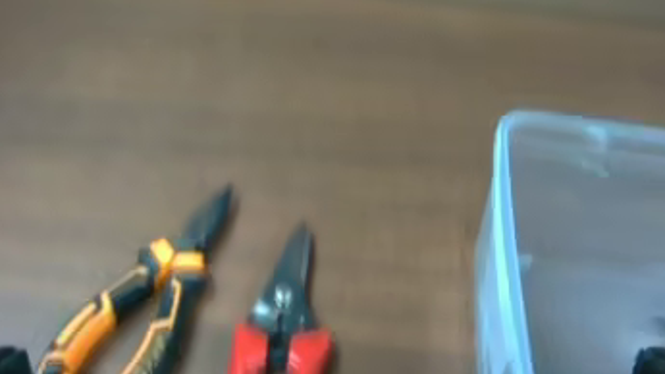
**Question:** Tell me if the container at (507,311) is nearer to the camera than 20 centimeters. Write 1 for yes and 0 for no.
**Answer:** 0

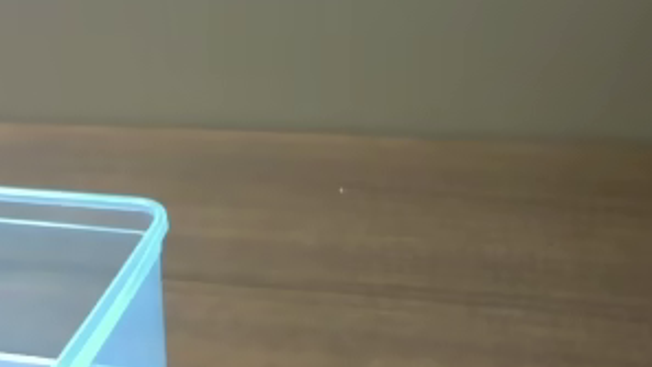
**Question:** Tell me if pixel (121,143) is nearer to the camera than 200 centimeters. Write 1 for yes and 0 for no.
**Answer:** 1

